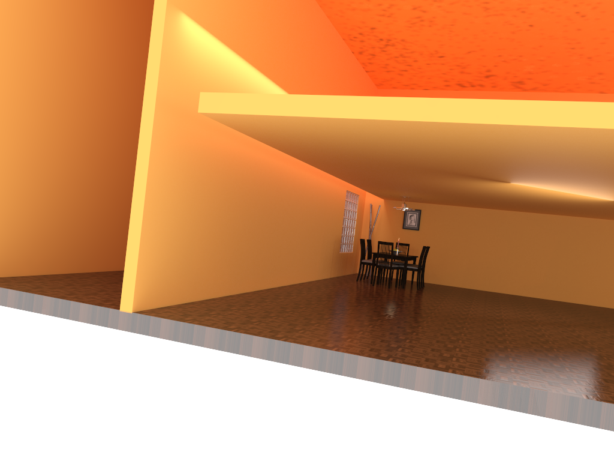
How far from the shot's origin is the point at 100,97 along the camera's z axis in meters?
6.68

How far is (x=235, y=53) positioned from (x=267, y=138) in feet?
3.70

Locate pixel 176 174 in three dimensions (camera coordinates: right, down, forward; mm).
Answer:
(-1201, -516, 4898)

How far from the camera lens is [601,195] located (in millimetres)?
6767

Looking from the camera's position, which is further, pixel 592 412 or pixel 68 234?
pixel 68 234

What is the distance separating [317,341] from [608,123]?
2.52 metres

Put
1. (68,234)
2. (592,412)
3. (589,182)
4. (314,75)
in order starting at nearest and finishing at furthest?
1. (592,412)
2. (589,182)
3. (68,234)
4. (314,75)

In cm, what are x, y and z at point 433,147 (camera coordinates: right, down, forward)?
(113, -74, 475)

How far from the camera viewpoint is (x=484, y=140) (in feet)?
13.7

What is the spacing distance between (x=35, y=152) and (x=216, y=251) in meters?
2.27

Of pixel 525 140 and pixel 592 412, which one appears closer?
pixel 592 412

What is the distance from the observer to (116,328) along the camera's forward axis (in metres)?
4.55

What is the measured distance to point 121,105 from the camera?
7058 millimetres

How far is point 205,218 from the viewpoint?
548 cm

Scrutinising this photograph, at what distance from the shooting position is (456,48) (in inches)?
356

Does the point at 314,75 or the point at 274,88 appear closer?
the point at 274,88

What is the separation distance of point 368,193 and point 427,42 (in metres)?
3.94

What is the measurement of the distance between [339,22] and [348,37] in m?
0.63

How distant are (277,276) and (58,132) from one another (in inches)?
131

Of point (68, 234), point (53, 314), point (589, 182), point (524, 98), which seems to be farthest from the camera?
point (524, 98)

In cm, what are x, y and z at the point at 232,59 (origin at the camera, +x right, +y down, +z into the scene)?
(-79, -182, 564)

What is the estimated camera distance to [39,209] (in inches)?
235

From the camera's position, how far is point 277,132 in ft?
15.9
